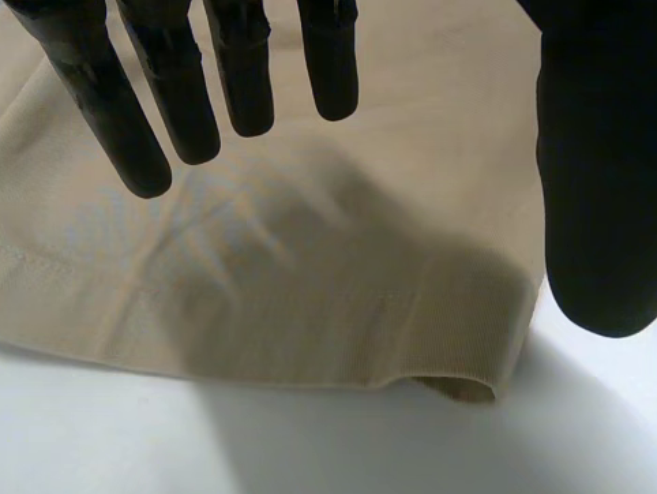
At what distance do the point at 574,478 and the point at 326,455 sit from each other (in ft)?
0.208

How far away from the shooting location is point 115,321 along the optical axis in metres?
0.189

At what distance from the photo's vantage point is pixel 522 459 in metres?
0.133

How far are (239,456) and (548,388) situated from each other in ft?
0.287

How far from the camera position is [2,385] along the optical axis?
18.0 centimetres

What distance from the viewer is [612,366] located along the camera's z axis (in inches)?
5.55

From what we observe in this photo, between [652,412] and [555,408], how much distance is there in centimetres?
2.4

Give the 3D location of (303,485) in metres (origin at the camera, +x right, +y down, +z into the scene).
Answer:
(-0.007, 0.064, 0.141)

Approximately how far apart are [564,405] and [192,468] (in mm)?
104

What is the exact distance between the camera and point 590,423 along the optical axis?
0.440ft

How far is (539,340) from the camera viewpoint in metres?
0.149

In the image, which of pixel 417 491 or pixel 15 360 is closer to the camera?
pixel 417 491

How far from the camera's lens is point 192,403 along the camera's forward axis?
162 millimetres

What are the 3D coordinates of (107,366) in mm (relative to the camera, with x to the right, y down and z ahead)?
(-73, 40, 176)

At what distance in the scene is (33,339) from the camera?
18.9 centimetres
